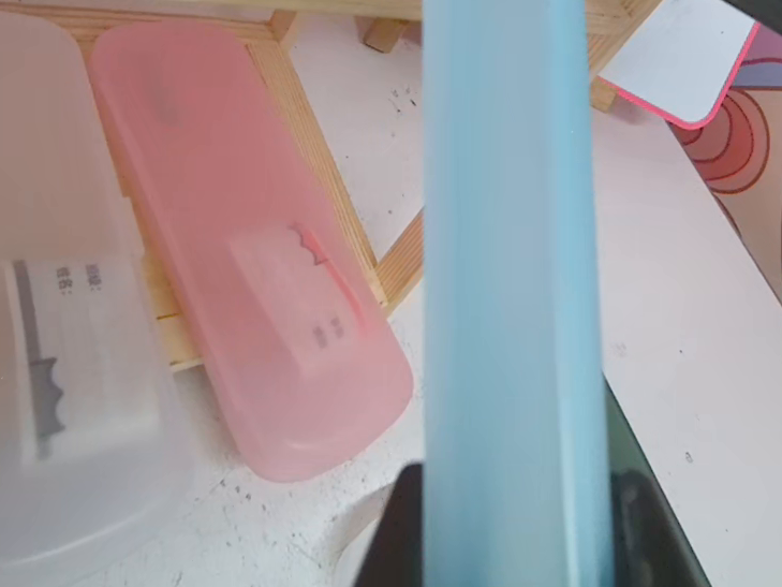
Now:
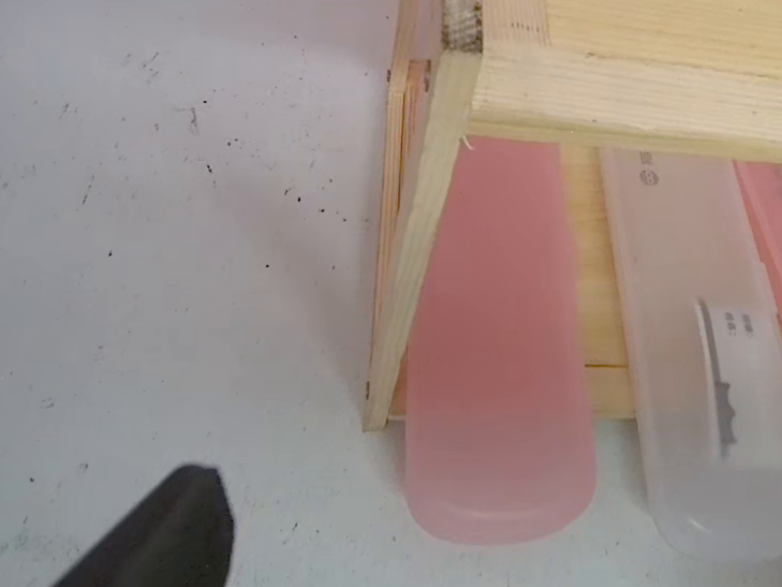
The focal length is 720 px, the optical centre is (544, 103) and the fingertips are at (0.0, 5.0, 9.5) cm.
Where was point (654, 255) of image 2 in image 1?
out of view
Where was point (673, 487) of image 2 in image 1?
out of view
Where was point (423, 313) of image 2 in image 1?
out of view
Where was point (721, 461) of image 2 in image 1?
[37, 462]
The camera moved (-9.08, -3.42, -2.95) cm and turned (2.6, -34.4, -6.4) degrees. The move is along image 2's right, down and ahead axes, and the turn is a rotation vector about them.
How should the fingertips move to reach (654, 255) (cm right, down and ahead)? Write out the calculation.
Same point in image 1: out of view, so can't triangulate
Estimated depth ≈ 35.3 cm
Right of the camera ≈ 5.4 cm
Down from the camera ≈ 7.0 cm
From the fingertips = (right, down, depth) − fingertips = (5.4, 7.0, 35.3) − (0.0, 5.0, 9.5) = (5.4, 2.0, 25.8) cm
Would closing now pinch that exact spot? no
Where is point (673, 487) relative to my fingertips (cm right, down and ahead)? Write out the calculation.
Same point in image 1: out of view, so can't triangulate
Estimated depth ≈ 29.6 cm
Right of the camera ≈ 5.3 cm
Down from the camera ≈ 14.8 cm
From the fingertips = (right, down, depth) − fingertips = (5.3, 14.8, 29.6) − (0.0, 5.0, 9.5) = (5.3, 9.8, 20.1) cm
Would closing now pinch that exact spot? no
